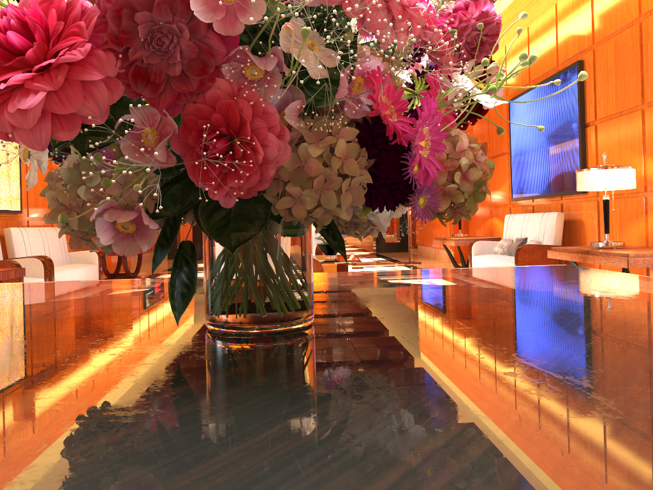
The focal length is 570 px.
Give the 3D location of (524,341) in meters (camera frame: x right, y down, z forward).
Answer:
(0.21, 0.13, 0.60)

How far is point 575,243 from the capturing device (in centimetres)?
644

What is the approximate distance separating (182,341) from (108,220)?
193mm

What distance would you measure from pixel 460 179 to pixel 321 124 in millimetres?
197

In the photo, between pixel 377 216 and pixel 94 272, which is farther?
pixel 94 272

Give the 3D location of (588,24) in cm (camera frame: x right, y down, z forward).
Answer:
(280, -211, 603)

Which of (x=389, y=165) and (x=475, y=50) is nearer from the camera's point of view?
(x=389, y=165)

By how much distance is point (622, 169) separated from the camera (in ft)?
14.9

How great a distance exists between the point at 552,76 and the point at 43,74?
7137mm

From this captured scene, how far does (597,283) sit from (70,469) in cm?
103

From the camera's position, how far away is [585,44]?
6.11m

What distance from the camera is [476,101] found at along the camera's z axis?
59cm

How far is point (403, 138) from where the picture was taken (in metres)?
0.57

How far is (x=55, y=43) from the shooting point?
0.49 metres

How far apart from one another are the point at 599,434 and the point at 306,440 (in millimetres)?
175

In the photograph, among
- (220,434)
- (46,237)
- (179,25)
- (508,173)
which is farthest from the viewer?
(508,173)

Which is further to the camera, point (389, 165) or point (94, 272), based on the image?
point (94, 272)

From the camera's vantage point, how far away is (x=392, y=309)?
33.3 inches

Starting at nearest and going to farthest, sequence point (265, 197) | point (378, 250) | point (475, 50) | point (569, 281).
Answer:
point (265, 197), point (475, 50), point (569, 281), point (378, 250)

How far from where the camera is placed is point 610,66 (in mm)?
5648

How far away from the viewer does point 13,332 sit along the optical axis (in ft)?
2.43

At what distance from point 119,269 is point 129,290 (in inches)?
376

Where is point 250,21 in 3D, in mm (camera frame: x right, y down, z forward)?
(-63, -168, 473)
